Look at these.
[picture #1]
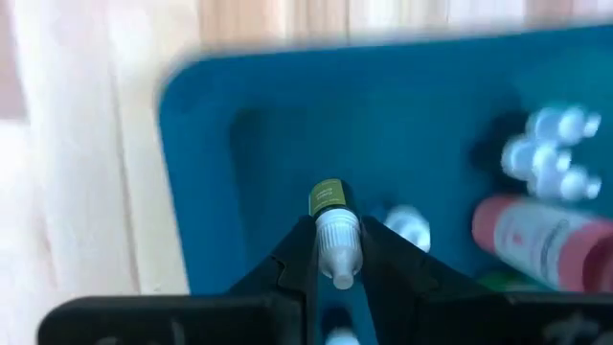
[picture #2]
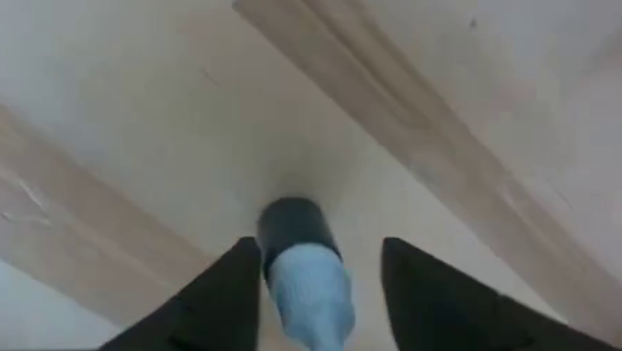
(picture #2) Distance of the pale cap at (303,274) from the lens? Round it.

0.09 meters

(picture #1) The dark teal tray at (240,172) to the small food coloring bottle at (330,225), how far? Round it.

0.08 meters

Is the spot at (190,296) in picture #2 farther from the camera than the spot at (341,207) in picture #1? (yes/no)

no

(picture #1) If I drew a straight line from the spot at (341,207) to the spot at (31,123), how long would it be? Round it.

0.16 meters

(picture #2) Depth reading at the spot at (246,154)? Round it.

0.11 meters

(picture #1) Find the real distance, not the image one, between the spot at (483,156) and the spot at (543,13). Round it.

0.09 meters

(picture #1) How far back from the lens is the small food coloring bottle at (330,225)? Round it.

0.10 meters

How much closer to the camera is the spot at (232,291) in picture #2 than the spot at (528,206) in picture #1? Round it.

0.07 meters

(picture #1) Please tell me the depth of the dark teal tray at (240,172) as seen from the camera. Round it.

0.17 meters

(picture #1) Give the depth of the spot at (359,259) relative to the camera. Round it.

0.09 meters

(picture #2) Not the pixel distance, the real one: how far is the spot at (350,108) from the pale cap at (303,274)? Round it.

0.04 meters

